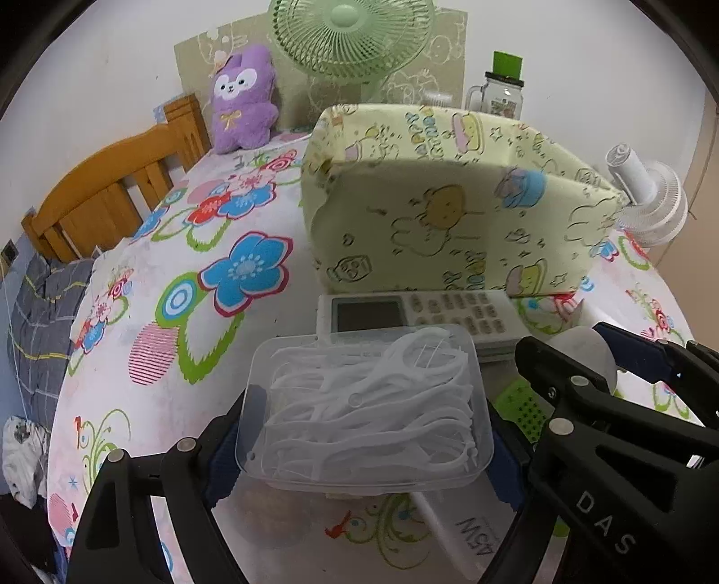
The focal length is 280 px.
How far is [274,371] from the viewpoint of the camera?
101 mm

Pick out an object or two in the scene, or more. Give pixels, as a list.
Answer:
- wooden chair (104, 192)

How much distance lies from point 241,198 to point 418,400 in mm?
307

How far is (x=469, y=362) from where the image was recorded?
0.092 metres

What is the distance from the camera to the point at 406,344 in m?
0.098

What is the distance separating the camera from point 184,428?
0.440 ft

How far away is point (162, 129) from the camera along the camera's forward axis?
0.376 meters

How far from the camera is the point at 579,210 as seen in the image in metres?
0.110

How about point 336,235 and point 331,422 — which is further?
point 336,235

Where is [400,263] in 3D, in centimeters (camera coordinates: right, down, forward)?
(2.1, -2.7, 14.7)

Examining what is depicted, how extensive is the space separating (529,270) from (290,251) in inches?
7.12

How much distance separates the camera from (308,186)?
0.106 metres

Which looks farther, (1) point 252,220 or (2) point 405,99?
(2) point 405,99

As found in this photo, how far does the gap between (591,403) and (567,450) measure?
0.024 metres

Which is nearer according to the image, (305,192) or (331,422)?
(331,422)

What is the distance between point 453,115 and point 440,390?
0.238 m

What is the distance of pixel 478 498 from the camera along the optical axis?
9.0cm

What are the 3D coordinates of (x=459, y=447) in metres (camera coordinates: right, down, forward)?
(0.032, 0.044, 0.079)
